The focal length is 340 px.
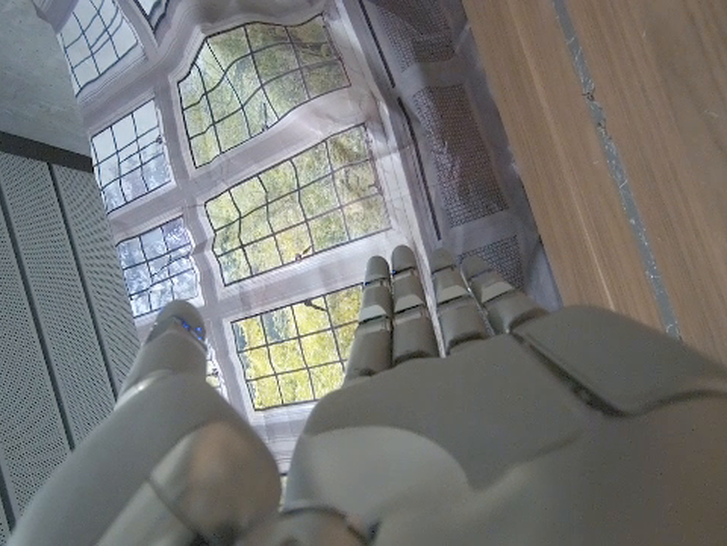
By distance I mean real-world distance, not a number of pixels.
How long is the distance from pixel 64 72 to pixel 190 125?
0.877 m

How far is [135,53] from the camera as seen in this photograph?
0.706 m

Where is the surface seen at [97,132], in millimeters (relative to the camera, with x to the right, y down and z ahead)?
(-597, -288, 754)

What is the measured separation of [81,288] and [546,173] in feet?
5.438

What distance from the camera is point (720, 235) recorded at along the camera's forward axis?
0.209 m

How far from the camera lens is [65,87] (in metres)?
1.180

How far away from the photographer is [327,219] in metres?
0.566

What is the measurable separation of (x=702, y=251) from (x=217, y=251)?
2.178ft

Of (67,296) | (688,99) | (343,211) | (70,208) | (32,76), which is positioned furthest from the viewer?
(70,208)

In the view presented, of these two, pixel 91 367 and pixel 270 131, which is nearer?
pixel 270 131

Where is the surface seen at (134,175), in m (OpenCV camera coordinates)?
(-0.488, -0.190, 0.713)

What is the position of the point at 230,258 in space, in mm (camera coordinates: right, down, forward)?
(-254, -25, 641)

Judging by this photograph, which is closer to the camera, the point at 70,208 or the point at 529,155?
the point at 529,155

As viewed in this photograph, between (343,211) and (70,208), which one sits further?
(70,208)

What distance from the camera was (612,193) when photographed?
0.310 m

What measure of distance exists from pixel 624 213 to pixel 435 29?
1.426ft

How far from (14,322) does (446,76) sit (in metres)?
1.481

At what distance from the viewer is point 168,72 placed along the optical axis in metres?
0.678

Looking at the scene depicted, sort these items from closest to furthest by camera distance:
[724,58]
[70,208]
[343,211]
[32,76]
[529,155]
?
[724,58] → [529,155] → [343,211] → [32,76] → [70,208]

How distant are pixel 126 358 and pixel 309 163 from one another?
4.468 ft

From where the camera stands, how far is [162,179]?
2.261 feet

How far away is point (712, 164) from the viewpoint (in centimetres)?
19.9

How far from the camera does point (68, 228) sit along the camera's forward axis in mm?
1372
